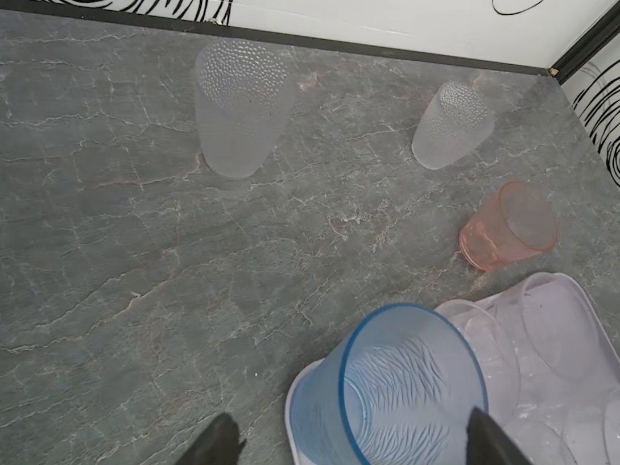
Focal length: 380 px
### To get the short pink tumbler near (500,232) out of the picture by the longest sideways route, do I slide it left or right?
Left

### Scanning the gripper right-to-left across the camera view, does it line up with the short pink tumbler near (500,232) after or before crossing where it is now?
Before

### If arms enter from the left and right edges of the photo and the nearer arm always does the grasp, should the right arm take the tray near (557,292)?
Yes

